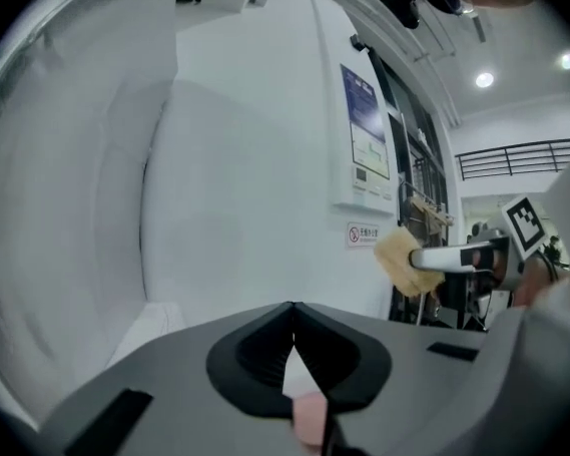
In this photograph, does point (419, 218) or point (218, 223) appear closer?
point (218, 223)

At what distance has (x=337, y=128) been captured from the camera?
1.797ft

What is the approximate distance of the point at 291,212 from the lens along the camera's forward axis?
19.03 inches

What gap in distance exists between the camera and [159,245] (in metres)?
0.318

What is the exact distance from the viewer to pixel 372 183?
24.16 inches

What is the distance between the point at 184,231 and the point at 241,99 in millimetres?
453

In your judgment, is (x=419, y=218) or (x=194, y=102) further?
(x=419, y=218)

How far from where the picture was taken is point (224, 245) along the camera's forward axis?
39.4 centimetres

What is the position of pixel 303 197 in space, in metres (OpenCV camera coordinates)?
(0.061, -0.102, 0.503)

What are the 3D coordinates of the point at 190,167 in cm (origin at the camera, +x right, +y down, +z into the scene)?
(-25.1, -16.1, 35.1)

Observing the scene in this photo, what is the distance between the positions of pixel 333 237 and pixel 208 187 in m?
0.454

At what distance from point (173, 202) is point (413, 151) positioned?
2.929 meters

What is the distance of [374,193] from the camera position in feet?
2.022

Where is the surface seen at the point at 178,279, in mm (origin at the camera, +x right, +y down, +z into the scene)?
(-278, 133, 337)

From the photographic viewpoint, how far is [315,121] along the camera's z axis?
1.744 feet

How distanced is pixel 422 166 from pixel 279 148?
2.816 meters

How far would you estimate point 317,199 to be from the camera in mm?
530

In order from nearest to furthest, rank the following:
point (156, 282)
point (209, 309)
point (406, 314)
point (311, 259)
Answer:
point (156, 282) < point (209, 309) < point (311, 259) < point (406, 314)

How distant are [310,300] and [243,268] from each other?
27.4 centimetres

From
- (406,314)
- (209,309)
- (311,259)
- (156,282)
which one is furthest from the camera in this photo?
(406,314)

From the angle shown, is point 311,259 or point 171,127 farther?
point 311,259

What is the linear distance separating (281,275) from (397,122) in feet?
7.515

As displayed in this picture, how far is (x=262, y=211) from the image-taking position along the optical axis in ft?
1.451
